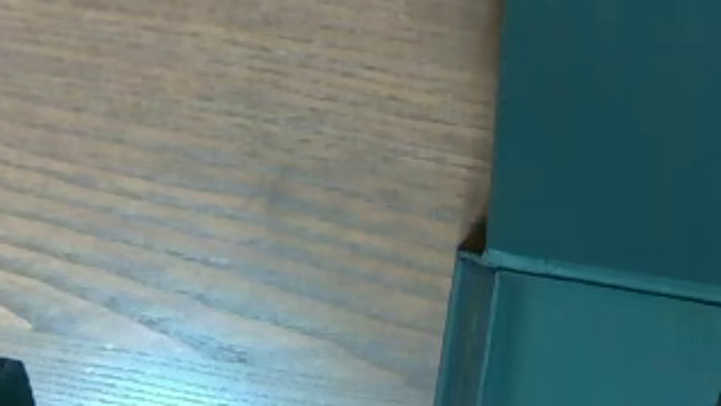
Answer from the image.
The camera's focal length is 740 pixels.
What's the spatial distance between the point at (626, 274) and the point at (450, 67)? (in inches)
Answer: Approx. 5 inches
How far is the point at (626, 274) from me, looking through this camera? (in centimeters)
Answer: Approx. 24 centimeters
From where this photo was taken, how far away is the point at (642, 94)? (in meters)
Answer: Approx. 0.27 meters
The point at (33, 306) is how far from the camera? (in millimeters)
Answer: Approx. 323 millimeters
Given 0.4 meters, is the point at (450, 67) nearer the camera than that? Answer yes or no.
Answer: Yes
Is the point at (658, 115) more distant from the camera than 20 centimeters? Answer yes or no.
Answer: Yes
